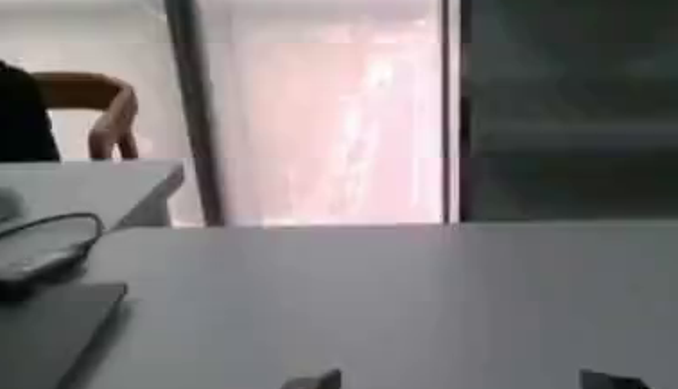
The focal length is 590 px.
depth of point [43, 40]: 1.746 m.
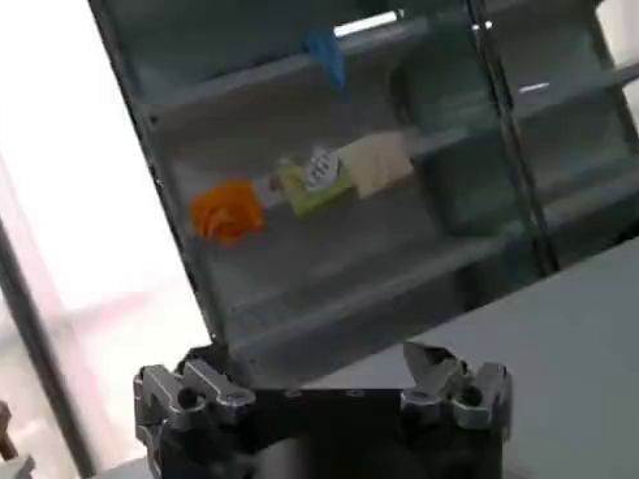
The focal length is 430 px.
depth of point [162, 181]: 1.004 m.
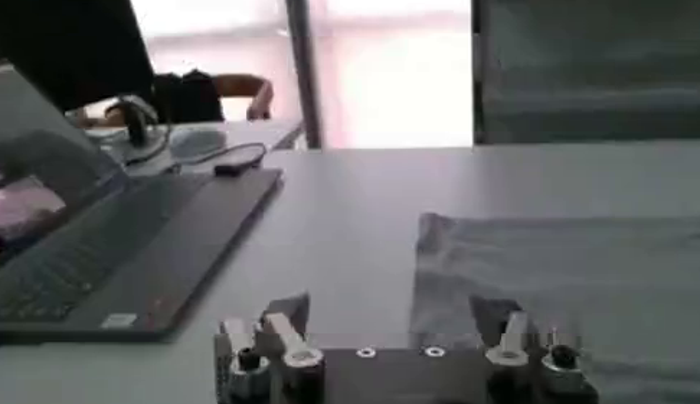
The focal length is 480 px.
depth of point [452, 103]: 1.808 m.
